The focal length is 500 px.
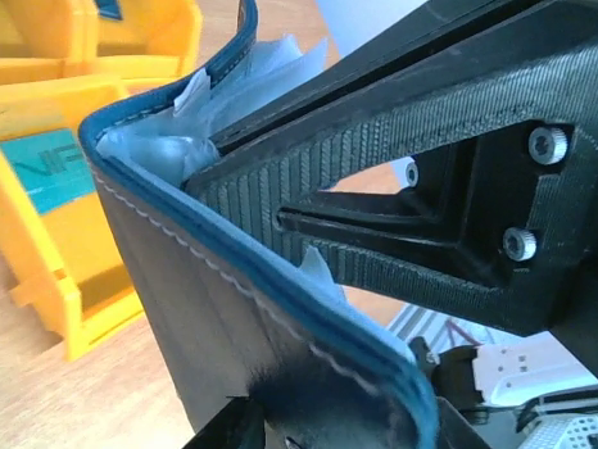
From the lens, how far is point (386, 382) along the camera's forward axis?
58 mm

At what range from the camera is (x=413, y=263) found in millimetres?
98

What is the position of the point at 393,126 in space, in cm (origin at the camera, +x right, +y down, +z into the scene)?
(1.5, -1.6, 8.1)

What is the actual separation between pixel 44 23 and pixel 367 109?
0.411 meters

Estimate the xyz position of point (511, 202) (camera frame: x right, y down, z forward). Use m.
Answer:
(0.041, -0.004, 0.095)

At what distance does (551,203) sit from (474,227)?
0.067 ft

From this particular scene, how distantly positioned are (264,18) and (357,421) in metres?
0.705

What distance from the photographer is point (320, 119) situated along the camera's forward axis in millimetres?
86

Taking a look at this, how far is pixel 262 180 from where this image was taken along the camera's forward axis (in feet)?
0.279

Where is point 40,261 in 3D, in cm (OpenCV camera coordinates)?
(-16.0, 2.3, 32.2)

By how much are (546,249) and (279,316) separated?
0.194 ft

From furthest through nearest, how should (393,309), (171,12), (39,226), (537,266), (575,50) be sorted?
1. (393,309)
2. (171,12)
3. (39,226)
4. (537,266)
5. (575,50)

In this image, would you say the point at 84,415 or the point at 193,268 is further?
the point at 84,415

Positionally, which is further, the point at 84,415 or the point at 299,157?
the point at 84,415

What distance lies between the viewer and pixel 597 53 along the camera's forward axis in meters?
0.074

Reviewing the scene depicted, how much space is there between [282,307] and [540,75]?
5.4 centimetres

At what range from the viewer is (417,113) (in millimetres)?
80

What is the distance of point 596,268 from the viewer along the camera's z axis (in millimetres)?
97

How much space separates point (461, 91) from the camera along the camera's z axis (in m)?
0.078

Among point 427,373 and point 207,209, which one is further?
point 427,373

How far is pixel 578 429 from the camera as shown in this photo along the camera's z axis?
91.6 cm

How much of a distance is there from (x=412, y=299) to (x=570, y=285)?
3.3 cm

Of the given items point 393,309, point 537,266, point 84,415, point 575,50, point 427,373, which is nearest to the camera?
point 575,50
